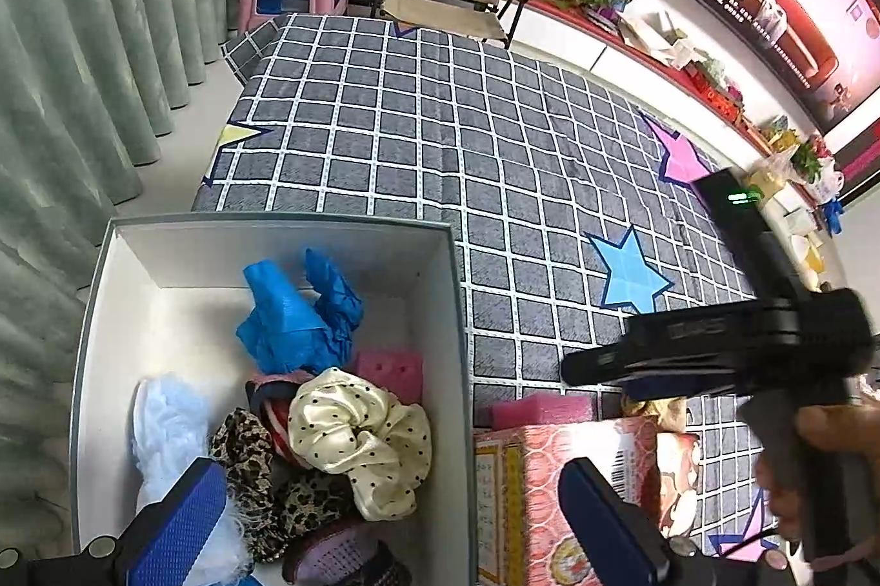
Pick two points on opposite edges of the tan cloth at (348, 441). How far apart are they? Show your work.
True size ≈ 8.7 cm
Edges: (289, 413), (425, 478)
Apparent size = √((425 - 289)² + (478 - 413)²) = 151 px
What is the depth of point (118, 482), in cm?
18.9
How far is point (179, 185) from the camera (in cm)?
89.6
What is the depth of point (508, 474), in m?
0.149
